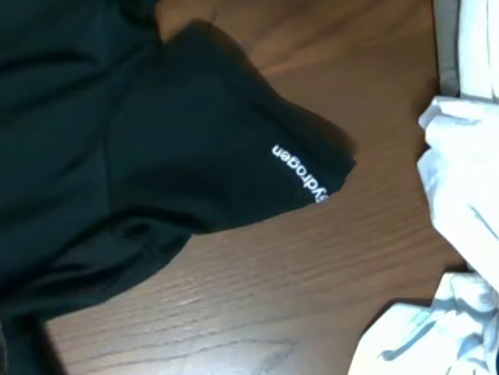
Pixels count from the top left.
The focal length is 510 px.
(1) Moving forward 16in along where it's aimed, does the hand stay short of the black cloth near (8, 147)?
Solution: No
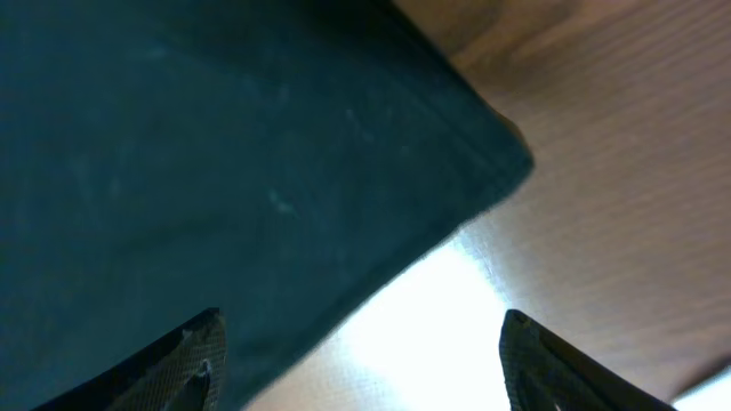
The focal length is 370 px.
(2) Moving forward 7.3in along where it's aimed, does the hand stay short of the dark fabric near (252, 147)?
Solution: No
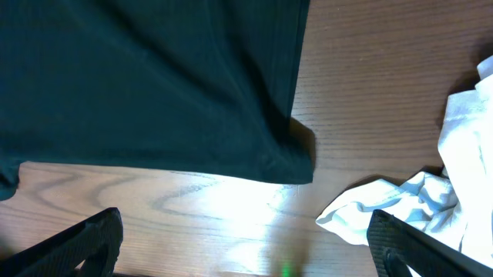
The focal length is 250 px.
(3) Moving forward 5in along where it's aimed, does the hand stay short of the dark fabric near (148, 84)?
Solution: Yes
